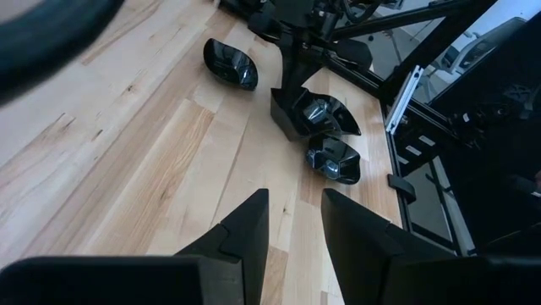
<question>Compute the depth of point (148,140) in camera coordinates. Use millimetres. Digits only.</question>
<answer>295</answer>
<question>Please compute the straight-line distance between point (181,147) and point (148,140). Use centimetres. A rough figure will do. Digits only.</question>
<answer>4</answer>
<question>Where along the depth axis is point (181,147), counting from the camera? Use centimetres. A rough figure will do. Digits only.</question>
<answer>31</answer>
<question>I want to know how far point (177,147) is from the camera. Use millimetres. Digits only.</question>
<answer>307</answer>
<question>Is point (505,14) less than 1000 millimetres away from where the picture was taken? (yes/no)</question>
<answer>no</answer>
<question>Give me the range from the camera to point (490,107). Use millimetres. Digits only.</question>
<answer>622</answer>
